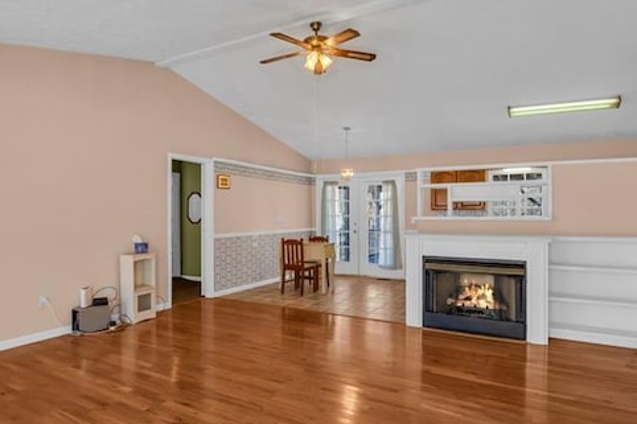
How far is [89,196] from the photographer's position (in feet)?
14.7

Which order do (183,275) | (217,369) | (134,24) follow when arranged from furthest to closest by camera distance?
(183,275) > (134,24) > (217,369)

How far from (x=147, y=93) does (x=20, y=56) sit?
56.0 inches

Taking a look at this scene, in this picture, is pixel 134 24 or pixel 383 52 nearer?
pixel 134 24

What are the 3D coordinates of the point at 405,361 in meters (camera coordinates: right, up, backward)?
(0.72, -1.26, -3.43)

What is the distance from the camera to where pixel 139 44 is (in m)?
4.37

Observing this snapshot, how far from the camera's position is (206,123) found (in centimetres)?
610

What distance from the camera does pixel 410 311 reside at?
4.51m

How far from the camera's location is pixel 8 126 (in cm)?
383

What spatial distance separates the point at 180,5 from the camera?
3.54 meters

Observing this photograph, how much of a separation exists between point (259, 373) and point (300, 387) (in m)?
0.43

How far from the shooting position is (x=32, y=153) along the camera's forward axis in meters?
4.00

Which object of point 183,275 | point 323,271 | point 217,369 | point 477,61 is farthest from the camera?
point 183,275

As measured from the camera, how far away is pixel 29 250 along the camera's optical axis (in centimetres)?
395

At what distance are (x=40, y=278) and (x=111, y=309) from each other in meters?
0.83

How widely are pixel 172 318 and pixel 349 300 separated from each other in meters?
2.44

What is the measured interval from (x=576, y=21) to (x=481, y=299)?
106 inches

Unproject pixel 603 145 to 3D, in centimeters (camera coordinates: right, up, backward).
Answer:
(438, 100, -658)

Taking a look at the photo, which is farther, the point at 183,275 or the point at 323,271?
the point at 183,275

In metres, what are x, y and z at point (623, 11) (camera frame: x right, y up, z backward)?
(2.58, 1.69, -3.70)

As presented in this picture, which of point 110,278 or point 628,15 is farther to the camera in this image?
point 110,278

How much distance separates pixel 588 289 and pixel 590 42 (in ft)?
7.87

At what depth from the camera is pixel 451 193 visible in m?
4.58
